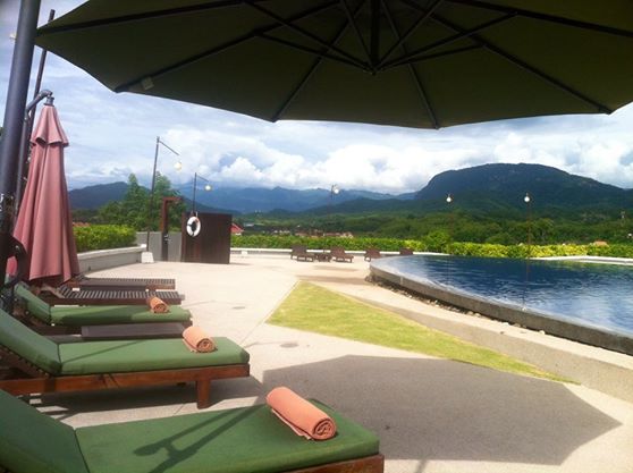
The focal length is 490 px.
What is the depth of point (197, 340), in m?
4.883
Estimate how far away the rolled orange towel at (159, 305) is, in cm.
675.4
